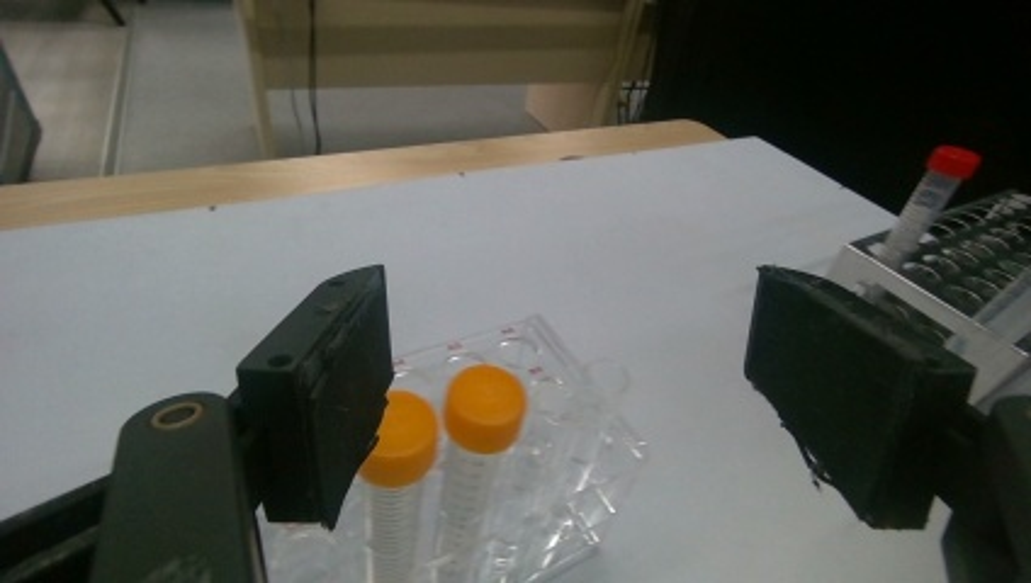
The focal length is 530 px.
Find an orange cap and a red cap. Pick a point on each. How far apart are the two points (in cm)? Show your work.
Orange cap: at (485, 406), depth ≈ 13.1 cm
Red cap: at (954, 161), depth ≈ 29.2 cm
Gap across the image ≈ 27.2 cm
Depth gap = 29.2 - 13.1 = 16.1 cm
Total distance = sqrt(gap across the image^2 + depth gap^2) = sqrt(27.2^2 + 16.1^2) = 31.6 cm
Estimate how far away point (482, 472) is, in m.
0.14
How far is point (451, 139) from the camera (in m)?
2.06
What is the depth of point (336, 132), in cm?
194.6
